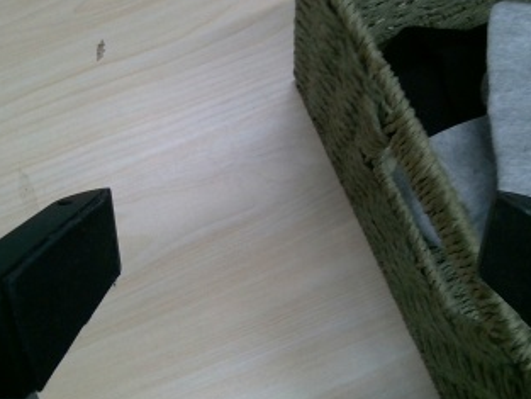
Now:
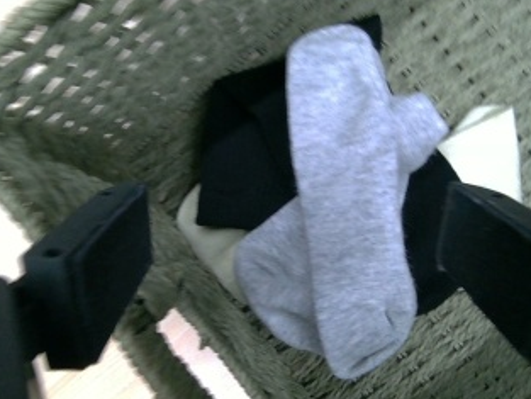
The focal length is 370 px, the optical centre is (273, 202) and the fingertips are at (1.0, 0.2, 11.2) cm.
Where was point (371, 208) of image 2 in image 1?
out of view
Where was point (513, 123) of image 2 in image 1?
out of view
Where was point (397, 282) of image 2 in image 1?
out of view
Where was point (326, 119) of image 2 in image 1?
[520, 56]
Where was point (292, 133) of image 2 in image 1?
[490, 60]
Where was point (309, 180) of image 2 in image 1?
[501, 94]
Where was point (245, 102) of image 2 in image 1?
[431, 46]
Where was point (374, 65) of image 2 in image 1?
out of view
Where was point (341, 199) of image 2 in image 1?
[529, 111]
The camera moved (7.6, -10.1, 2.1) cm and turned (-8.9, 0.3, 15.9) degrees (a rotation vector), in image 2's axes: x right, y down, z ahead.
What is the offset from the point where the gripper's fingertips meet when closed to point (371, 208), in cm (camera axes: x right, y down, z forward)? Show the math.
Same point in image 1: out of view, so can't triangulate
Depth by eye ≈ 13.9 cm
Right of the camera = (x - centre x) × depth / focal length = (371 - 273) × 13.9 / 370 = 3.7 cm
Down from the camera = (y - centre y) × depth / focal length = (208 - 202) × 13.9 / 370 = 0.2 cm
From the fingertips = (right, down, depth) - fingertips = (3.7, 0.2, 13.9) - (1.0, 0.2, 11.2) = (2.7, 0.0, 2.7) cm
Would closing now pinch that exact spot? no
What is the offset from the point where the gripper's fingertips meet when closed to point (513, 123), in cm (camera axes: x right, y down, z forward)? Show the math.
Same point in image 1: out of view, so can't triangulate
Depth by eye ≈ 18.9 cm
Right of the camera ≈ 12.4 cm
Down from the camera ≈ -4.1 cm
From the fingertips = (right, down, depth) - fingertips = (12.4, -4.1, 18.9) - (1.0, 0.2, 11.2) = (11.4, -4.3, 7.7) cm
Would closing now pinch that exact spot? no
